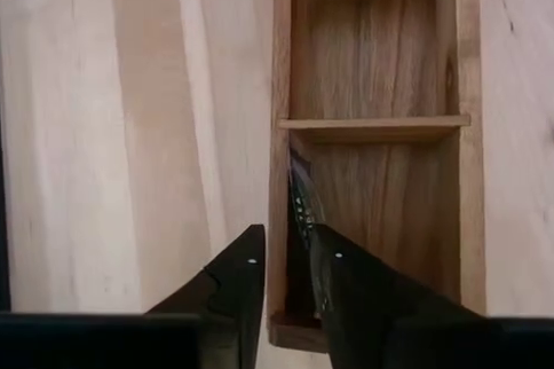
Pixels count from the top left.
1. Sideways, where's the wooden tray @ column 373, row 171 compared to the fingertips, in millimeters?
Just about 46 millimeters right.
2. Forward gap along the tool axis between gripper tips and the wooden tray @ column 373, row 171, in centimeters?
Close to 7.1 centimeters.
